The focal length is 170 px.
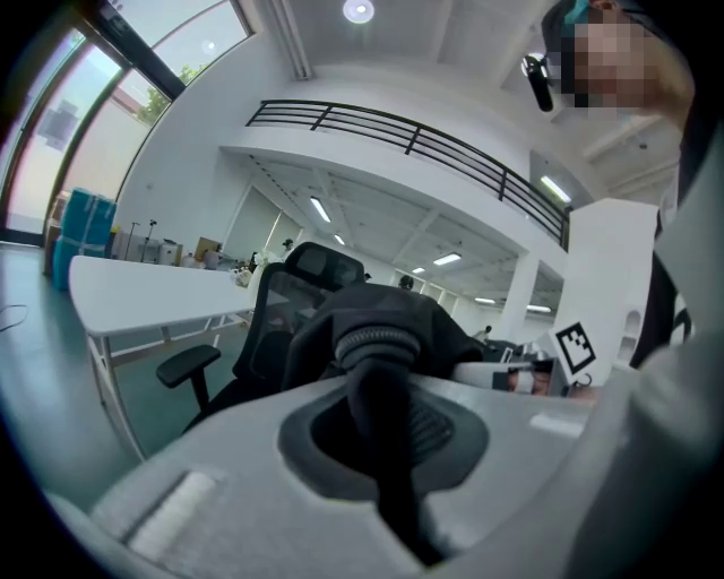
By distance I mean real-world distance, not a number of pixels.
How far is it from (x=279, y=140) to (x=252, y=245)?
3.18 m

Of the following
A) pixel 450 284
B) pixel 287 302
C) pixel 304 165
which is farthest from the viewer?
pixel 450 284

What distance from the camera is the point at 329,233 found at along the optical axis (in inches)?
213.77

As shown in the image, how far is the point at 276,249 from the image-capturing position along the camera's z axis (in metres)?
4.89

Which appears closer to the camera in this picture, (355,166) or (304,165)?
(355,166)

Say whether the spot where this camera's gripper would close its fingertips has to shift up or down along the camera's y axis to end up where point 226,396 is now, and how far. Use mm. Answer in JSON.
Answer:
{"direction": "down", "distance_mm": 398}

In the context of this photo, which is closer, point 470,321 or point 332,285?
point 332,285

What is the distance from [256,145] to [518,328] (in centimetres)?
493.8

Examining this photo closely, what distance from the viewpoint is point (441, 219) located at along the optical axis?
286.5 centimetres

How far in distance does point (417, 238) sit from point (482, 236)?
1.46 metres

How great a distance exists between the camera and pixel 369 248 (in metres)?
5.75

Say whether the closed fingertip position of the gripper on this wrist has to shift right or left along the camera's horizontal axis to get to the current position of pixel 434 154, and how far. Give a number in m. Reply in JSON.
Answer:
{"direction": "right", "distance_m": 0.995}

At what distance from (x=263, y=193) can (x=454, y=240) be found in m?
4.86

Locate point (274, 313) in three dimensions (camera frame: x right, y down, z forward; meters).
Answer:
(-0.416, 0.117, 0.691)

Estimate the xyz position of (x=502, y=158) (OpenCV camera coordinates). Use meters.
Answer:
(2.241, -2.159, 2.013)

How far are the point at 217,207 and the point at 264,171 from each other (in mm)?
1470

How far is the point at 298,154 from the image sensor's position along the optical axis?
2.01 metres

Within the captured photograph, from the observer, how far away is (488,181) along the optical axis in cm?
209.7

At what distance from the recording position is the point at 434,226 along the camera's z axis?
10.457 ft

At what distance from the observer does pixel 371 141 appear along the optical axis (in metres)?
2.16

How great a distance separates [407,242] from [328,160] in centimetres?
285.3

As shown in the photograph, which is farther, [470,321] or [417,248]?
[470,321]

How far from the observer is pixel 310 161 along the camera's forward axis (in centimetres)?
210.8

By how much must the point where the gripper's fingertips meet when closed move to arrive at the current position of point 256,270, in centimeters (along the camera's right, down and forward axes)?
(-64.0, -14.5, 74.4)

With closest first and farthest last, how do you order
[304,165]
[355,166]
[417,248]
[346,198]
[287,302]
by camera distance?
[287,302] → [355,166] → [304,165] → [346,198] → [417,248]

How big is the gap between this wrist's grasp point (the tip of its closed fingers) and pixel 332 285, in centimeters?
69.3

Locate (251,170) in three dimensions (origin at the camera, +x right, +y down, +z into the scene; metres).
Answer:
(-2.721, -2.721, 3.043)
